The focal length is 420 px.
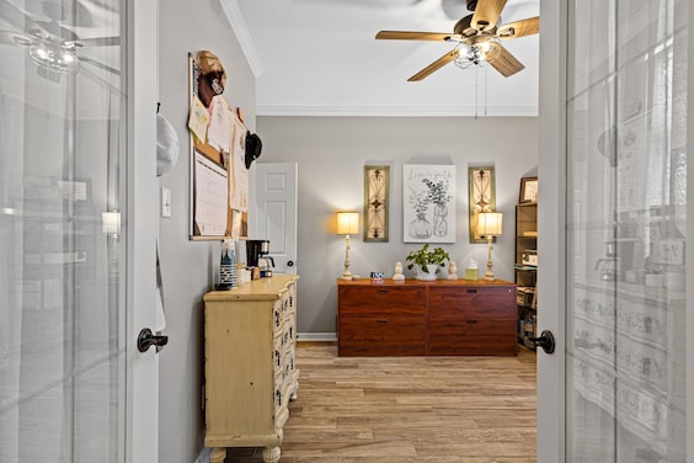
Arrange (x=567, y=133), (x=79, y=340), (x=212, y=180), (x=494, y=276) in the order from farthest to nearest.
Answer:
(x=494, y=276)
(x=212, y=180)
(x=567, y=133)
(x=79, y=340)

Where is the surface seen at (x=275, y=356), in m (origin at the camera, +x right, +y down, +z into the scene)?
(-0.37, 0.64, 2.15)

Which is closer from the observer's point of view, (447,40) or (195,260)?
(195,260)

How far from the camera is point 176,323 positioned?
73.6 inches

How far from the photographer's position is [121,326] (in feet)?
3.30

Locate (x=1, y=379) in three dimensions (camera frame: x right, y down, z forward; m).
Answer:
(-0.54, 0.23, 0.65)

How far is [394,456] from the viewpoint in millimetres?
2313

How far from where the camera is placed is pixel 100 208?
0.94m

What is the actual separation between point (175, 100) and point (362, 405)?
233 centimetres

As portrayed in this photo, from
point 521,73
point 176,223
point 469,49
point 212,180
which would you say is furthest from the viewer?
point 521,73

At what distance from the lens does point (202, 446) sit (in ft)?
7.18

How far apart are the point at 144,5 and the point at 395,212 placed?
4006mm

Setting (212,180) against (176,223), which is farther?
(212,180)

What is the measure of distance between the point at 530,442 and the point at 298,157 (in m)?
3.61

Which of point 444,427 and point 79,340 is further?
point 444,427

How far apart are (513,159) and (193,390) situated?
430cm

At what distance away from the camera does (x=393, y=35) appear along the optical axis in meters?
2.62

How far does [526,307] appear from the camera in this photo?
15.5ft

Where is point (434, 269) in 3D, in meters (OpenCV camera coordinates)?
(0.96, 0.41, 4.66)

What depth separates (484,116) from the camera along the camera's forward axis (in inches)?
195

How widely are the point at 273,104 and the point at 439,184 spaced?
2.10 m

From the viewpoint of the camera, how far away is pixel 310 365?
156 inches

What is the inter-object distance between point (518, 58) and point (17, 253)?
3.97 meters
